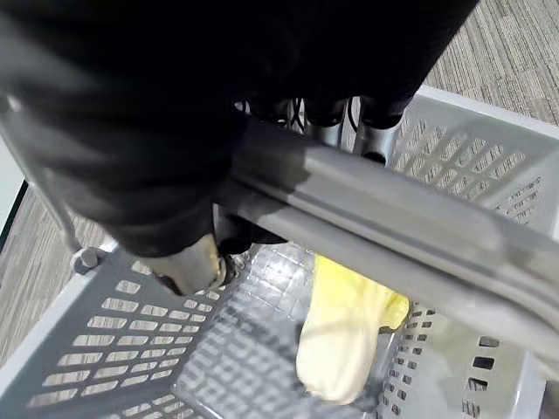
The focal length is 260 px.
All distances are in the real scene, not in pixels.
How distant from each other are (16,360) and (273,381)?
0.233m

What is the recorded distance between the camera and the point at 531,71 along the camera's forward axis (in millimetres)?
463

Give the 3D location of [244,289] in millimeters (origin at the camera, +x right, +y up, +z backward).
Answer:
(-35, -84, -322)

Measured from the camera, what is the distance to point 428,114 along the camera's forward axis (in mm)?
210

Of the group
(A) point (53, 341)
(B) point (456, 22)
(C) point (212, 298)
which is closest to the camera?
(B) point (456, 22)

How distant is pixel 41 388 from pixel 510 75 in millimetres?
751

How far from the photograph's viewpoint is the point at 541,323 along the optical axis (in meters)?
0.063

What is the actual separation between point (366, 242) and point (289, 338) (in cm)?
26.2

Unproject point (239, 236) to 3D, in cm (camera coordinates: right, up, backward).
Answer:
(-1.4, -0.7, -10.8)

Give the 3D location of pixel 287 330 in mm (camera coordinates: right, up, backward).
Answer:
(16, -128, -307)

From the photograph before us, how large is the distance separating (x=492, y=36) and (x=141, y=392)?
2.683 ft

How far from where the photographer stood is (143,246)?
0.073 meters

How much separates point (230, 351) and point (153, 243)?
0.275 meters

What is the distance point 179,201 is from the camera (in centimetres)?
6.4

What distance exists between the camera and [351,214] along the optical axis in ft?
0.237

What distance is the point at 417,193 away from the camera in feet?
0.218

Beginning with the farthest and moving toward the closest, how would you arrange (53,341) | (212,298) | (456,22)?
(212,298) > (53,341) > (456,22)

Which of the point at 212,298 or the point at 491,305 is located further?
the point at 212,298

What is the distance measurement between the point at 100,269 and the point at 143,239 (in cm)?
12.5

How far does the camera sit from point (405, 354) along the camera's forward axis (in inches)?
10.41

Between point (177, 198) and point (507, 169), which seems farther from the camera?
point (507, 169)

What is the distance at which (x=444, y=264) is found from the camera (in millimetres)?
67
